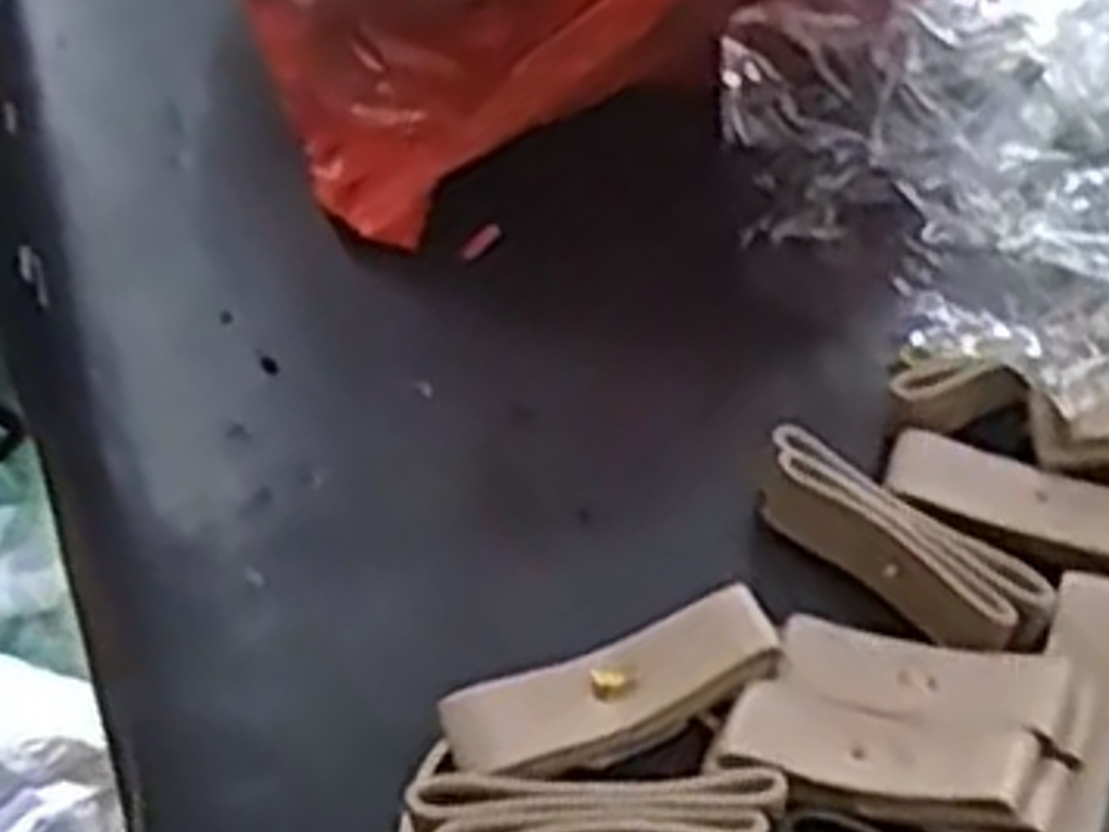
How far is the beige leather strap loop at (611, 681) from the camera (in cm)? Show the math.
Edges: (452, 759), (778, 632)
Actual size ~ 6.8 cm
Size in the image = sqrt((778 - 452)**2 + (759 - 632)**2) = 350 px
Focal length ~ 1920 px
Depth = focal length * actual size / size in the image = 1920 * 6.8 / 350 = 37.3 cm
